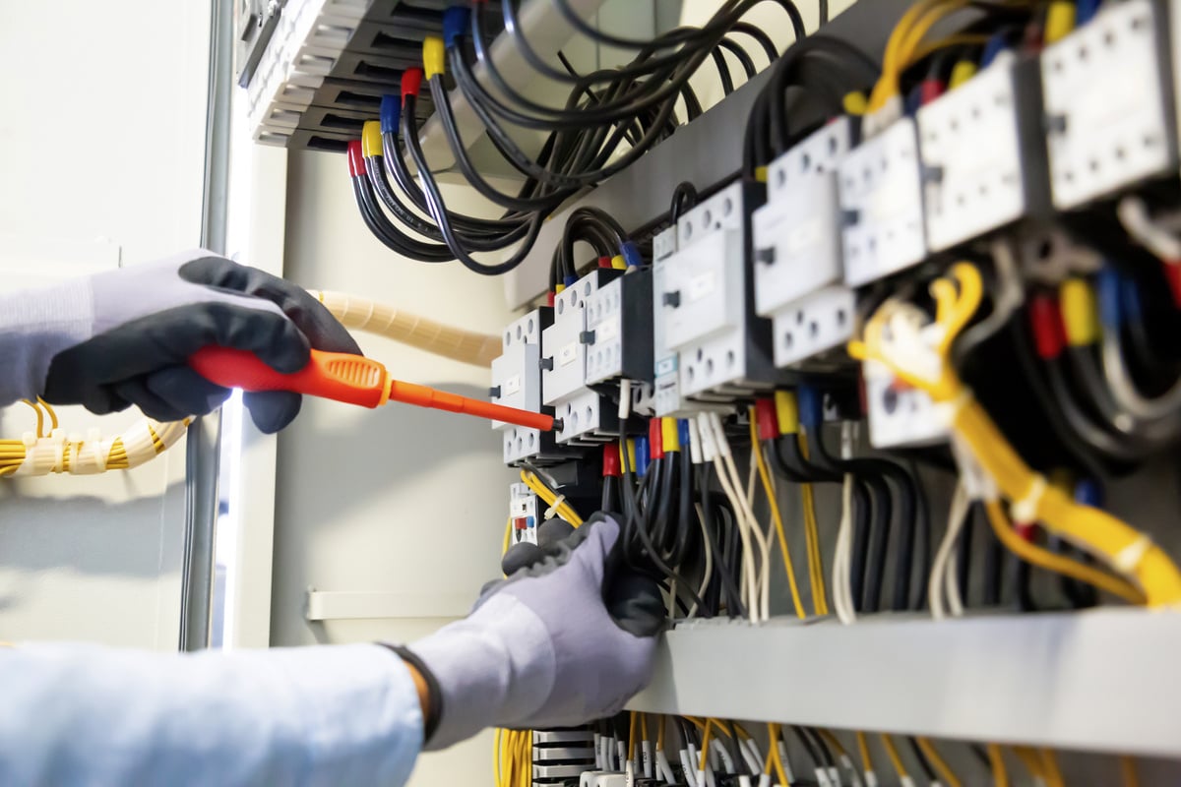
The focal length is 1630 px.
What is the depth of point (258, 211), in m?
1.022
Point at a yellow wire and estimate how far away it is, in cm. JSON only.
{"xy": [774, 511], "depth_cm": 73.9}
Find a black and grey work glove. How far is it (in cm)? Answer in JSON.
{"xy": [179, 329], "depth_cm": 79.5}
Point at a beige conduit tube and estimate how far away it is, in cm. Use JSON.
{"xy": [409, 329], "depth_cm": 101.2}
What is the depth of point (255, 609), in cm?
97.8
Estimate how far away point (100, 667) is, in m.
0.636
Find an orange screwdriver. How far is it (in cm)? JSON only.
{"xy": [348, 383], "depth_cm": 82.8}
